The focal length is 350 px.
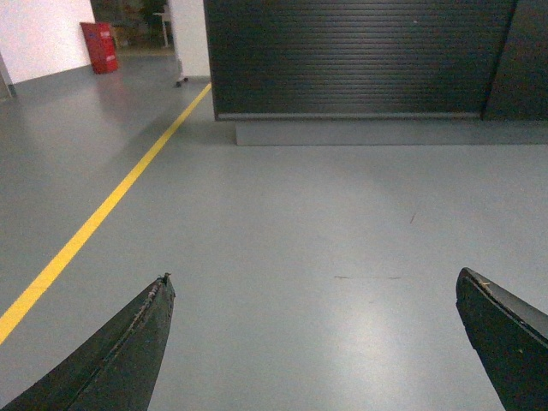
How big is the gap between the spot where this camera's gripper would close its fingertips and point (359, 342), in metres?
0.743

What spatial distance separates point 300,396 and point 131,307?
67.8cm

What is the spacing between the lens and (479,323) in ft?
0.290

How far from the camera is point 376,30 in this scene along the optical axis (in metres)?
1.477

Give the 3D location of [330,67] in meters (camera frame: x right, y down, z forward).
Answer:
(0.216, -0.659, 1.545)

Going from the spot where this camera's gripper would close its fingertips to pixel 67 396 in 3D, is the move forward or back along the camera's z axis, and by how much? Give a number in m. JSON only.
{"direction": "back", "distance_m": 0.038}

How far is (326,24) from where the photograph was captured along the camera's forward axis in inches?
57.35

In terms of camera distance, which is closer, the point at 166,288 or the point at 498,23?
the point at 166,288

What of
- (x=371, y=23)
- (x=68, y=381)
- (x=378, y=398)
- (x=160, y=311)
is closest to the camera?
(x=68, y=381)

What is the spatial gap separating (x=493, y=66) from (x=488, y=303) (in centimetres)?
188.6

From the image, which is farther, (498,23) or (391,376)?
(498,23)

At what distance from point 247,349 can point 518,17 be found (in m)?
1.734

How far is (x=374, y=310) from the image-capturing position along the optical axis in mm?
851

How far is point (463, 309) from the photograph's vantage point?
0.315 ft

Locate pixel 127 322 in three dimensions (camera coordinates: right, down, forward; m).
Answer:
(-0.036, 0.025, 0.079)

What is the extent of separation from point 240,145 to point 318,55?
59.1 cm

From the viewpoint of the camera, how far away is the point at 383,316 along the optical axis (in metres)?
0.832

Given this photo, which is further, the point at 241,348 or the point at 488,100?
the point at 488,100

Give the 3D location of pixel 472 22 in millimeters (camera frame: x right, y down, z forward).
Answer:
(822, -826, 1477)

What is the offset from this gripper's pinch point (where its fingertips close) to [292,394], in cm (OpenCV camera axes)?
(1.2, 33.4, 57.3)

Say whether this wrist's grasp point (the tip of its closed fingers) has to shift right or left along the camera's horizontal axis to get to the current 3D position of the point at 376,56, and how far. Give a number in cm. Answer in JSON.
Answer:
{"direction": "right", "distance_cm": 41.2}

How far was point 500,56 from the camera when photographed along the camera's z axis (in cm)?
154.8

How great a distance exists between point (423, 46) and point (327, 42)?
43.1 cm

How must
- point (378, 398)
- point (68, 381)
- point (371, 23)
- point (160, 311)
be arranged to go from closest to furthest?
point (68, 381), point (160, 311), point (378, 398), point (371, 23)

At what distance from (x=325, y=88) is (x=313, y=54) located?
15.9 cm

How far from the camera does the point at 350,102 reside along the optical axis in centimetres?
162.7

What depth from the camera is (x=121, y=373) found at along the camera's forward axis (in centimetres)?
7.4
